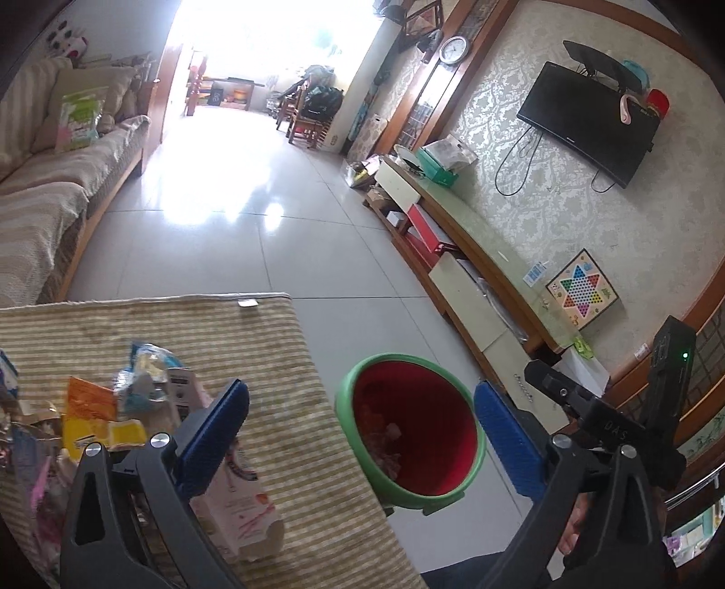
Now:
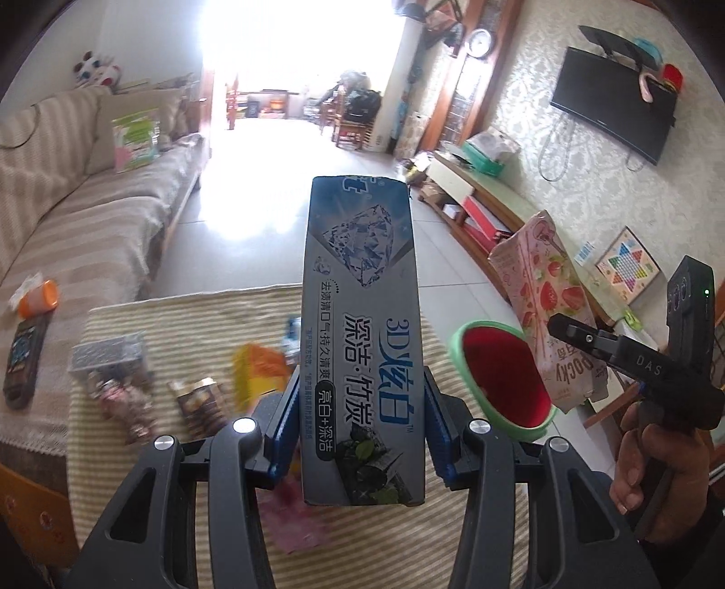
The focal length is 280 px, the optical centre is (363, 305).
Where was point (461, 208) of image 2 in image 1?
[405, 216]
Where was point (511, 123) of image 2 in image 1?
[472, 133]
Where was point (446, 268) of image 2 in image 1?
[380, 279]
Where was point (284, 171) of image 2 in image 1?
[228, 163]
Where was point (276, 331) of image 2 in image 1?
[123, 357]
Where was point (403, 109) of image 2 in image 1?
[363, 111]
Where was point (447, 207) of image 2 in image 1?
[391, 214]
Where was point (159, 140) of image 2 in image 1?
[101, 121]
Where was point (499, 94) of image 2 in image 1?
[464, 102]
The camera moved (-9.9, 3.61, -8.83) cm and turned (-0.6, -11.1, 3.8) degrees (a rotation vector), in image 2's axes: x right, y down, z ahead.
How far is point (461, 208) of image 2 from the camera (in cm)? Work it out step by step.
In image 1: (405, 216)
Lens distortion: too large to triangulate
Depth: about 159.4 cm
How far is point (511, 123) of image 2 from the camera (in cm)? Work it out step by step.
In image 1: (472, 133)
Lens distortion: too large to triangulate
Depth: about 141.5 cm
